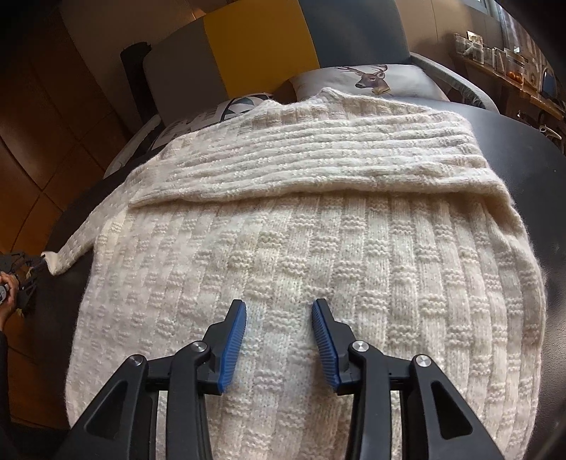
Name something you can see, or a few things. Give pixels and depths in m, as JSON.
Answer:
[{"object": "sweater", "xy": [300, 247], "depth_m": 0.142}, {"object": "patterned cushion", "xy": [198, 120], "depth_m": 0.622}, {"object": "deer cushion", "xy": [370, 79], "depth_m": 0.449}]

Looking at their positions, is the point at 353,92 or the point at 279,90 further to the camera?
the point at 279,90

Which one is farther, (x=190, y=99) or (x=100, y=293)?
(x=190, y=99)

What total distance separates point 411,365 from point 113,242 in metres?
0.298

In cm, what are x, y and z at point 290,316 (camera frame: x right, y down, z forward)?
(0.7, 3.9, 11.9)

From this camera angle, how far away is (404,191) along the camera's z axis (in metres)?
0.136

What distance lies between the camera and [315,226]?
0.486ft

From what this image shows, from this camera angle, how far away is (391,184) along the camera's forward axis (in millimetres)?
137

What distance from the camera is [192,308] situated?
0.456ft

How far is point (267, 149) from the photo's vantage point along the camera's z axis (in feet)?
0.660

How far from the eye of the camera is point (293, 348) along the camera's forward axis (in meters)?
0.109

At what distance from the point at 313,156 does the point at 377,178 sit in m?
0.062

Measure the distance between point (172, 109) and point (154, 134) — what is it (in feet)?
0.462

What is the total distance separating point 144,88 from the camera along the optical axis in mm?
692

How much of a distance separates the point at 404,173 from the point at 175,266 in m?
0.192

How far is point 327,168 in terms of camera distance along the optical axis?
160 mm

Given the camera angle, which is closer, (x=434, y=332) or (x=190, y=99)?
(x=434, y=332)

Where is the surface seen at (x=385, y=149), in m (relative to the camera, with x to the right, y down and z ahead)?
(0.092, -0.084, 0.158)
